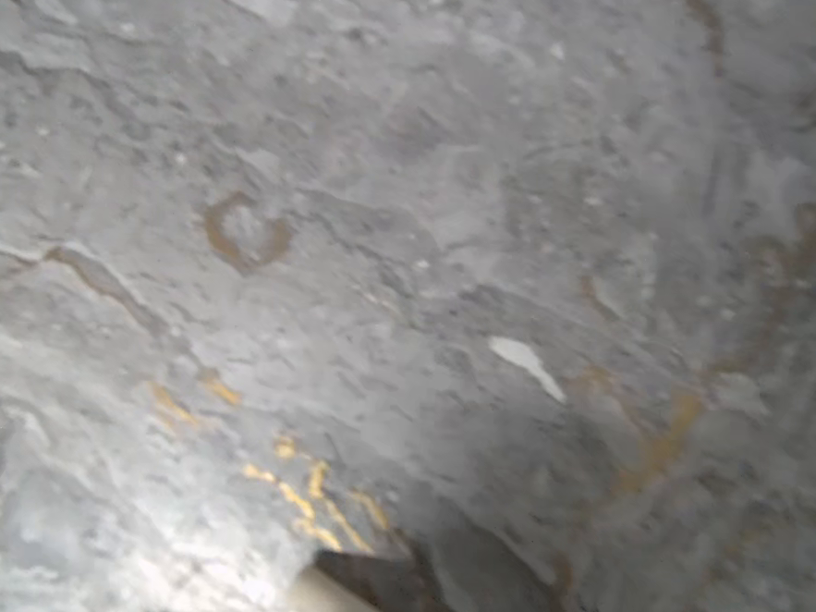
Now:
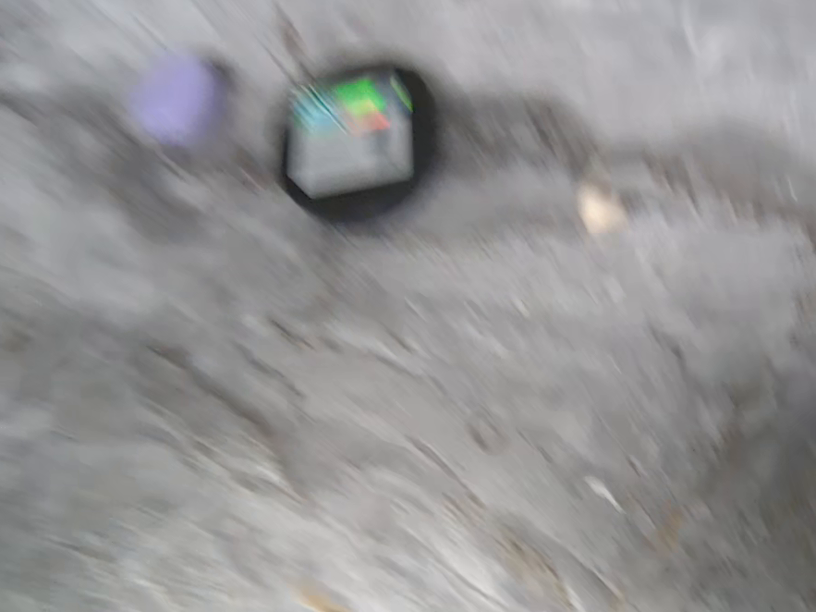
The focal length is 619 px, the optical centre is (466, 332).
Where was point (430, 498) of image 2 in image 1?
[108, 388]
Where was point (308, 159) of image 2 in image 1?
out of view
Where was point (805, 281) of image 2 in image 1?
out of view
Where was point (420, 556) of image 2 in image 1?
[95, 523]
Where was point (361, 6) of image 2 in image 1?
out of view
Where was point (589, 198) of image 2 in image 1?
out of view
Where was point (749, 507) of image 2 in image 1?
out of view
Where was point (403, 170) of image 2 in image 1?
out of view
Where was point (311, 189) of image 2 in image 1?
out of view
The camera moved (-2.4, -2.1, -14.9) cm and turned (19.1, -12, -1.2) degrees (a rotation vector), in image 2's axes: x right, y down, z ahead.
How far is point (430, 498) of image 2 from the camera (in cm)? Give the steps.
Match in image 1: (108, 388)
Lens distortion: small, but non-square pixels can throw off triangulation
Estimated depth ≈ 25.5 cm
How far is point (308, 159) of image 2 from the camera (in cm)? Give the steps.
Match in image 1: out of view, so can't triangulate
Estimated depth ≈ 29.7 cm
